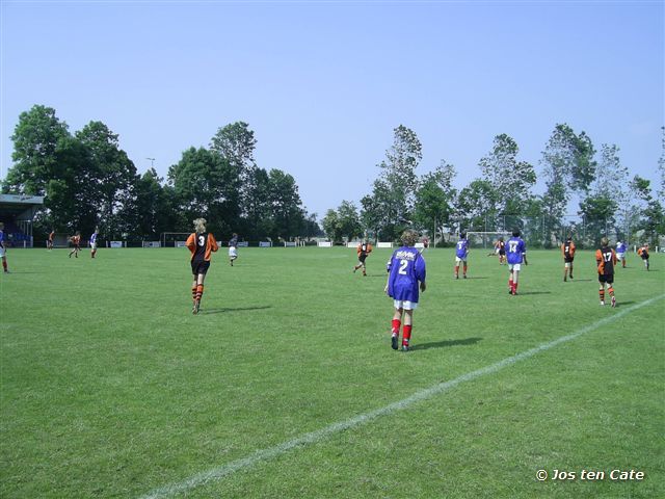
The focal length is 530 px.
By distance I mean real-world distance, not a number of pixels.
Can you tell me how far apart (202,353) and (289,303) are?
6159 mm

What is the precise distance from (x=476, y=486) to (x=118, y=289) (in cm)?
1529

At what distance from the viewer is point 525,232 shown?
7150 centimetres

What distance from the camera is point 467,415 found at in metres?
5.60

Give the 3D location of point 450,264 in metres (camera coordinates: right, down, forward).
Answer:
(7.57, 0.97, 34.31)

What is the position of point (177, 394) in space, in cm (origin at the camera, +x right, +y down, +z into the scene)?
(-184, 171, 631)

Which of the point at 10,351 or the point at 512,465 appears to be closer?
the point at 512,465

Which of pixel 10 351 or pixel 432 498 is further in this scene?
pixel 10 351

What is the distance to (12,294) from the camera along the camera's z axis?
50.3ft

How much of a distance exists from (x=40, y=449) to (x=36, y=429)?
1.75 ft

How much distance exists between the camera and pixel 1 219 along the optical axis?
6906cm

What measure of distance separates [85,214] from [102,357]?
76.1 m

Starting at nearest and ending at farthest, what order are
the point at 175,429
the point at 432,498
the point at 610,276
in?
the point at 432,498, the point at 175,429, the point at 610,276

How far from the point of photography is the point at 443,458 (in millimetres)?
4527

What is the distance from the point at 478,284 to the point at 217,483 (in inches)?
687

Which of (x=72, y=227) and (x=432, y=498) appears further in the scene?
(x=72, y=227)

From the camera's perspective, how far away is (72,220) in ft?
243

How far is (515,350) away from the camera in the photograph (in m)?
8.69

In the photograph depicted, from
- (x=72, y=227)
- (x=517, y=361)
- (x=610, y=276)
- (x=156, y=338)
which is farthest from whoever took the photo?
(x=72, y=227)

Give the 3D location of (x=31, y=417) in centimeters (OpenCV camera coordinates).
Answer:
(-312, 174, 555)

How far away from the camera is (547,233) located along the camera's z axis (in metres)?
71.1

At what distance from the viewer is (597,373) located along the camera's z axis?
7.29m

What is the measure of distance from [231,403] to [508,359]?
14.3 feet
